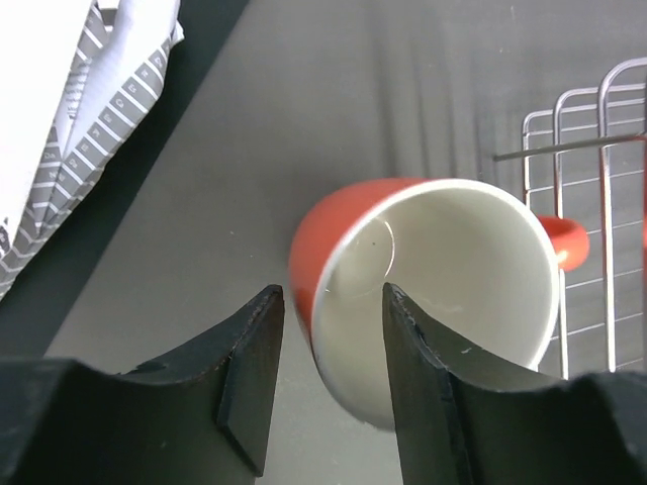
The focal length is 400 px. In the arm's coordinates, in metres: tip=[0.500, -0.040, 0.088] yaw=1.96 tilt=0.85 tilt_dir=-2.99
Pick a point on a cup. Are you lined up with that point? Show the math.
Cup: pixel (470, 253)
Where the gripper would land if lowered vertically: (301, 273)
Error right in the image ≈ 0.054 m
Error up in the image ≈ 0.015 m
Image right, in the arm's axes = (cos(yaw), sin(yaw)) = (cos(1.96), sin(1.96)) = (-0.379, 0.925)
Image up, in the arm's axes = (-sin(yaw), cos(yaw)) = (-0.925, -0.379)
Move = error right × image right + error up × image up = 0.054 × (-0.379, 0.925) + 0.015 × (-0.925, -0.379) = (-0.034, 0.044) m
New position = tip + move = (0.500, -0.040) + (-0.034, 0.044) = (0.466, 0.004) m
Distance to move = √((-0.034)² + 0.044²) = 0.056 m
Lined up (within 0.02 m)? 0.056 ≥ 0.02, so no
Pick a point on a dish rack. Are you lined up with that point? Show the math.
Dish rack: pixel (608, 141)
Where the gripper would land if lowered vertically: (301, 273)
Error right in the image ≈ 0.110 m
Error up in the image ≈ 0.058 m
Image right, in the arm's axes = (cos(yaw), sin(yaw)) = (cos(1.96), sin(1.96)) = (-0.379, 0.925)
Image up, in the arm's axes = (-sin(yaw), cos(yaw)) = (-0.925, -0.379)
Move = error right × image right + error up × image up = 0.110 × (-0.379, 0.925) + 0.058 × (-0.925, -0.379) = (-0.095, 0.080) m
New position = tip + move = (0.500, -0.040) + (-0.095, 0.080) = (0.405, 0.040) m
Distance to move = √((-0.095)² + 0.080²) = 0.124 m
Lined up (within 0.02 m)? 0.124 ≥ 0.02, so no
